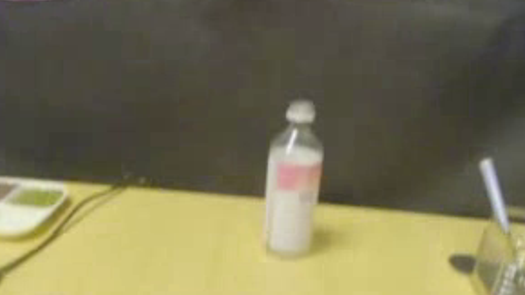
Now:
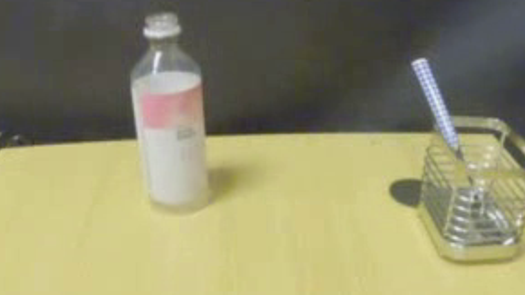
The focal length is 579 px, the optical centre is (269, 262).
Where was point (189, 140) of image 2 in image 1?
[306, 203]
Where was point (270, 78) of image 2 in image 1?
[363, 159]
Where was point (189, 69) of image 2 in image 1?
[315, 148]
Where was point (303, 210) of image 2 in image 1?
[384, 267]
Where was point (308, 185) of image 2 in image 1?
[388, 249]
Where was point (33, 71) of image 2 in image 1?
[168, 127]
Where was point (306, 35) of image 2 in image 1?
[397, 129]
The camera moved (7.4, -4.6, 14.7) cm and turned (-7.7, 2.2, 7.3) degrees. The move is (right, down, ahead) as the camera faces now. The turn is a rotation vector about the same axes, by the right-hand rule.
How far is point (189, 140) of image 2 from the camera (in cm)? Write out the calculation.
Same point in image 1: (306, 203)
Lens distortion: too large to triangulate
Depth: about 49.7 cm
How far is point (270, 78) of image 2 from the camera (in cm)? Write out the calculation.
Same point in image 1: (363, 159)
Lens distortion: too large to triangulate
Depth: about 64.1 cm
